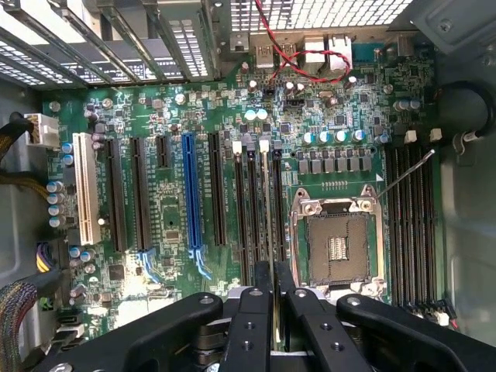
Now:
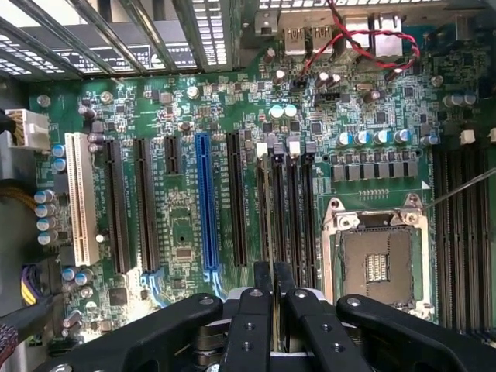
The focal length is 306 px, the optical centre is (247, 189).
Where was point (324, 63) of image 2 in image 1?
[291, 74]
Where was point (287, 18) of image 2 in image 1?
[257, 39]
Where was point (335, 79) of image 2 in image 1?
[299, 87]
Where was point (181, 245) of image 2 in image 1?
[170, 228]
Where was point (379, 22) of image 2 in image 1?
[332, 41]
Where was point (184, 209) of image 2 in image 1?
[173, 198]
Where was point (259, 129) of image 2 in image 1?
[236, 129]
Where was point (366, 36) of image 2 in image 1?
[322, 52]
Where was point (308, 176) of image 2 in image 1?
[277, 169]
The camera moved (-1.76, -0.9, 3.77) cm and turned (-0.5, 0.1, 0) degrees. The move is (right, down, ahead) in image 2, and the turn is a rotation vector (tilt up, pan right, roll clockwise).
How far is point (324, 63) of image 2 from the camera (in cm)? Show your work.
Match in image 1: (291, 74)
Lens distortion: small
With the camera's turn undone = (291, 74) rotated by (0.5, -0.1, 0) degrees = (291, 71)
Shift in x = 291 - 324 = -33 px
Pixels from centre = 291 - 247 = 44 px
Depth = (focal length * move right - pixels from centre * move ahead) / shift = (306 * (-1.76) - 44 * 3.77) / (-33) = (-538.56 - 165.88) / (-33) = -704.44 / (-33) = 21.3 cm
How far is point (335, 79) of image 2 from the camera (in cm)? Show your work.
Match in image 1: (299, 87)
Lens distortion: small
With the camera's turn undone = (299, 87) rotated by (0.5, -0.1, 0) degrees = (299, 84)
Shift in x = 299 - 335 = -36 px
Pixels from centre = 299 - 247 = 52 px
Depth = (focal length * move right - pixels from centre * move ahead) / shift = (306 * (-1.76) - 52 * 3.77) / (-36) = (-538.56 - 196.04) / (-36) = -734.6 / (-36) = 20.4 cm
